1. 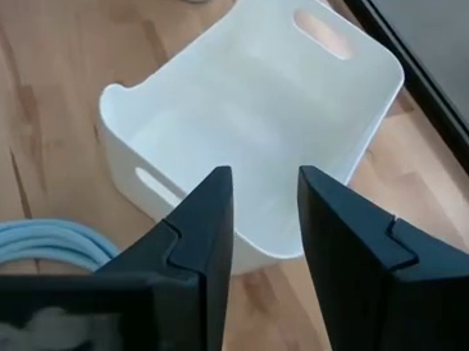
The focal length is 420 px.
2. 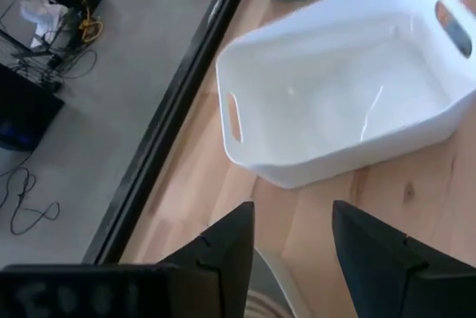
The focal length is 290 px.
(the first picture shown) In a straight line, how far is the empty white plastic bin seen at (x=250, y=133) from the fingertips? around 22.3 centimeters
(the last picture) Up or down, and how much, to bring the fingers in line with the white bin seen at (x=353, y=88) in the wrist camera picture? up: 2.6 centimeters
